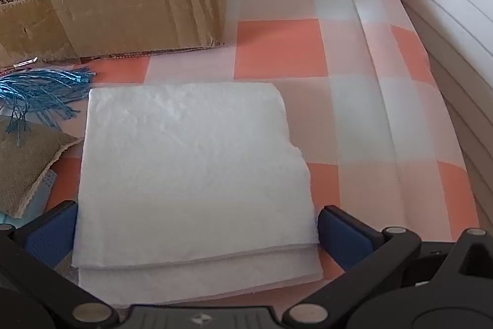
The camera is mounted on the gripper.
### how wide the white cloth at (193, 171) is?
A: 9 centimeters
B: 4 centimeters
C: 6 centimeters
A

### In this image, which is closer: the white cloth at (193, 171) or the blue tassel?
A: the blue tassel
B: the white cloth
B

